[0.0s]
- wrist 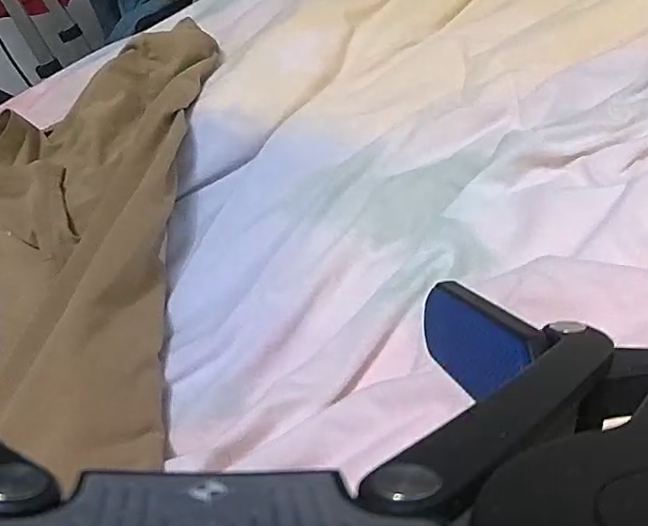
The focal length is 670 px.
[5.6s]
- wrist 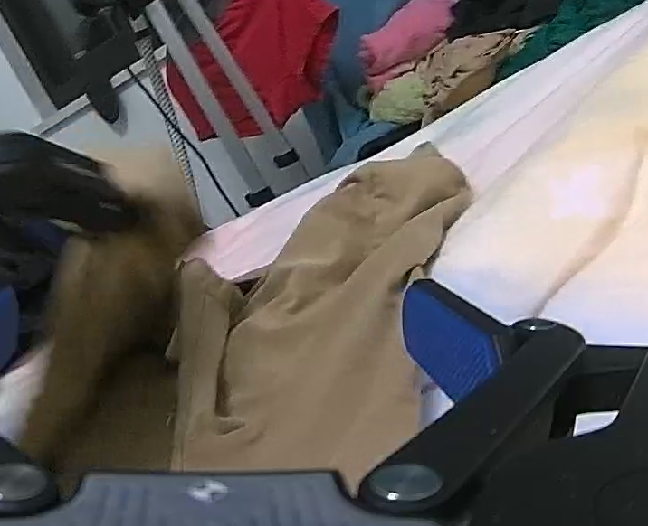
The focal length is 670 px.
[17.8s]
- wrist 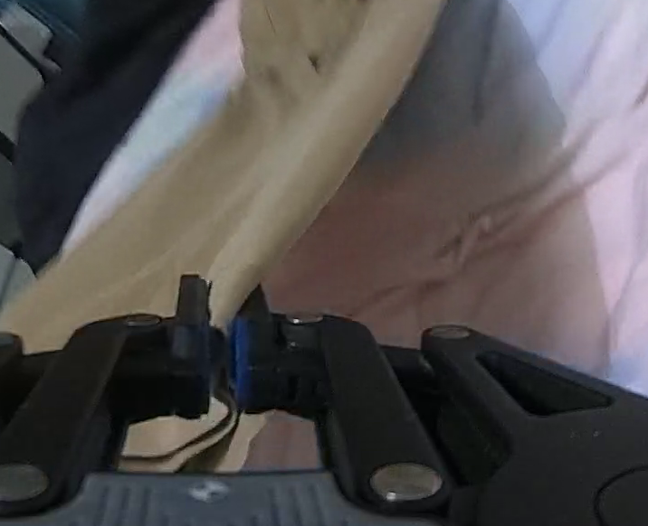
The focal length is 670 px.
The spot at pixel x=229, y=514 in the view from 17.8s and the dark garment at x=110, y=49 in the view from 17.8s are 79.2 cm apart.
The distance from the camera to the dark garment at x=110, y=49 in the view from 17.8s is 75.6 cm.
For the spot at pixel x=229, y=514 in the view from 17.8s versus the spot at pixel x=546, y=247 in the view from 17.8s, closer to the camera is the spot at pixel x=229, y=514 in the view from 17.8s.
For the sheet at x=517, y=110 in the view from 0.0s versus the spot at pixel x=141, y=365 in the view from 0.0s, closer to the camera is the spot at pixel x=141, y=365 in the view from 0.0s.
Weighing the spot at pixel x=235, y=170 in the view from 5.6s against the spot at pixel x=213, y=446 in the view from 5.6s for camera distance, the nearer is the spot at pixel x=213, y=446 in the view from 5.6s.
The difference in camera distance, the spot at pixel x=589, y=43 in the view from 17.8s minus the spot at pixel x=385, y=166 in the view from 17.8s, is -7.1 cm.
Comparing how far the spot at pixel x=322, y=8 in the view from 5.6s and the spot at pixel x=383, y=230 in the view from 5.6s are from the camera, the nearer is the spot at pixel x=383, y=230 in the view from 5.6s.
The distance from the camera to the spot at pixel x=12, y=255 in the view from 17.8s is 147.5 cm.
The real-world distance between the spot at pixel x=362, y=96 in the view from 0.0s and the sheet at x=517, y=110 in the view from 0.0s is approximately 12.0 cm.
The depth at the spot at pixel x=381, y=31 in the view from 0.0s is 50.8 cm.
